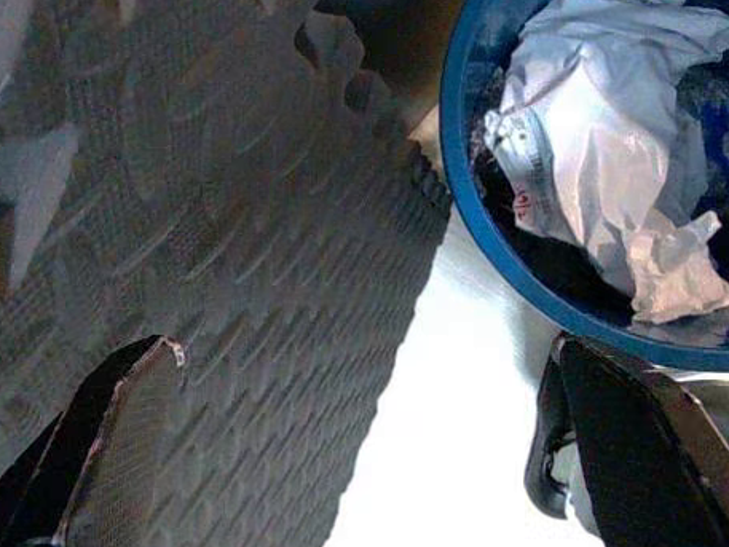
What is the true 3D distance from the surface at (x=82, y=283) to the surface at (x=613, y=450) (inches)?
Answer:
~4.1 inches
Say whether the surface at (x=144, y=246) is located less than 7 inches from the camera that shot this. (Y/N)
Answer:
Y
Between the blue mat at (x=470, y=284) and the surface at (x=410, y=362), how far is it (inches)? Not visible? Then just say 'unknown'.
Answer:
unknown
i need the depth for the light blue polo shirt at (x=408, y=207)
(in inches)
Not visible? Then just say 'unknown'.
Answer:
unknown
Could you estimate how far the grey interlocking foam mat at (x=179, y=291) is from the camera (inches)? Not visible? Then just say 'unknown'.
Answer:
~6.6 inches
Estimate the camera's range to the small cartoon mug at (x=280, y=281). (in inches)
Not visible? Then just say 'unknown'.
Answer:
unknown
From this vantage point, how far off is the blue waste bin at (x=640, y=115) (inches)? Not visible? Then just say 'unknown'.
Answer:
~17.8 inches
